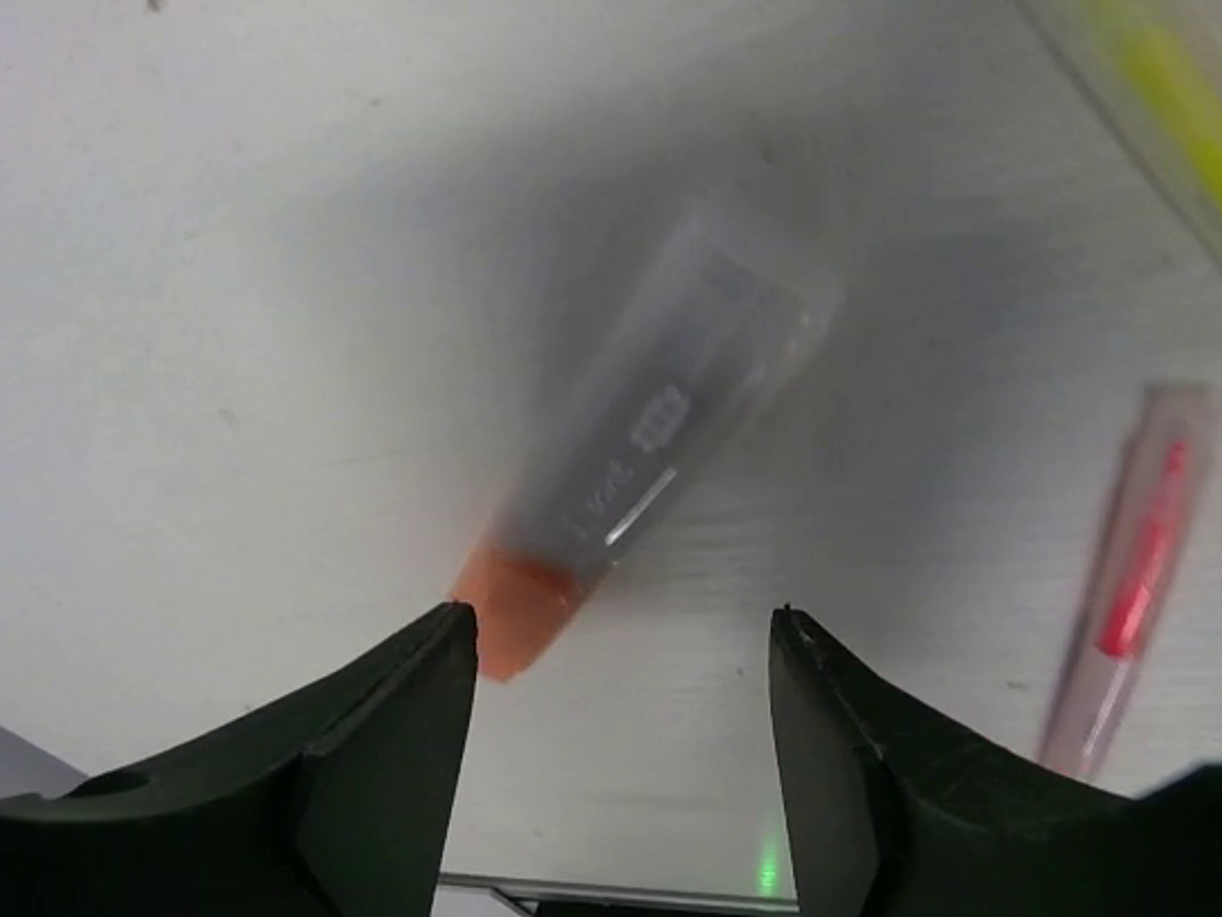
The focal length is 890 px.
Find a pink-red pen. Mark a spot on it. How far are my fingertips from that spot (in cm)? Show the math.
Where the fingertips would meet: at (618, 627), depth ≈ 14.9 cm
Pink-red pen: at (1169, 464), depth ≈ 12.3 cm
Ahead = object depth - fingertip depth = 12.3 - 14.9 = -2.6 cm
Right of the fingertips ≈ 7.8 cm
Down from the fingertips ≈ -2.6 cm
Total distance = √(ahead² + right² + down²) = √((-2.6)² + 7.8² + (-2.6)²) = 8.6 cm
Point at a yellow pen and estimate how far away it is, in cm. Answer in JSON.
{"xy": [1140, 52], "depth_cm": 8.5}
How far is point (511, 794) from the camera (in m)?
0.280
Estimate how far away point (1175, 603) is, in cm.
14.5
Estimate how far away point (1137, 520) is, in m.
0.132
